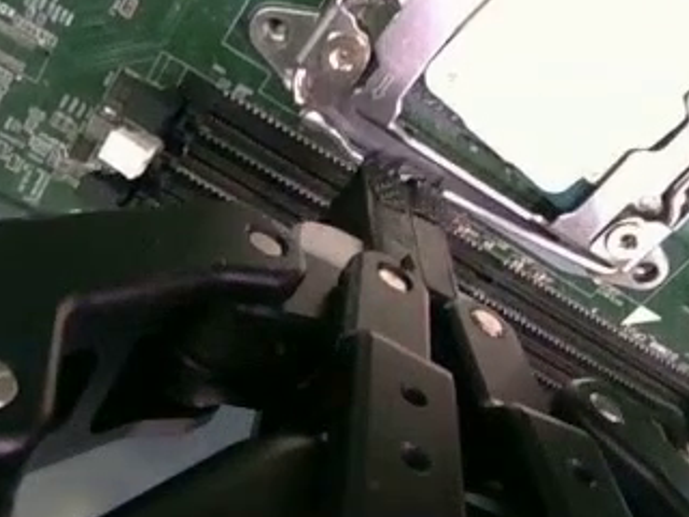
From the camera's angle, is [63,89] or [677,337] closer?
[63,89]

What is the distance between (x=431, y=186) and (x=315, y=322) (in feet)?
0.189

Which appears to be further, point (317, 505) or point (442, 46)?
point (442, 46)

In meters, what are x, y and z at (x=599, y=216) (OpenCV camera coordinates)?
(0.051, -0.008, 0.172)

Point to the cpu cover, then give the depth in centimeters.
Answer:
[364,11], 15.2 centimeters

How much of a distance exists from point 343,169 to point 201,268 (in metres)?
0.078

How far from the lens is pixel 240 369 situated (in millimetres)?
109

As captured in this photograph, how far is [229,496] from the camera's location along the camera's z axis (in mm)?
76

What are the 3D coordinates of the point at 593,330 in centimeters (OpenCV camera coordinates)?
(5.6, 1.6, 19.3)

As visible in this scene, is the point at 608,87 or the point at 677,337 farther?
the point at 677,337

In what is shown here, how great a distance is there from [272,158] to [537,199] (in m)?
0.054

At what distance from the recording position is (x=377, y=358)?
95mm

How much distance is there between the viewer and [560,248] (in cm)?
17.9

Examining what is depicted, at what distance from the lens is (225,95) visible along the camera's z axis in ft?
0.540

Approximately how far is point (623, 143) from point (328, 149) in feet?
0.185

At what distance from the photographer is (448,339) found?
0.397ft

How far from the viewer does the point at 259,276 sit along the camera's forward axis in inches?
4.10

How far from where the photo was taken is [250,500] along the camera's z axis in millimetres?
77
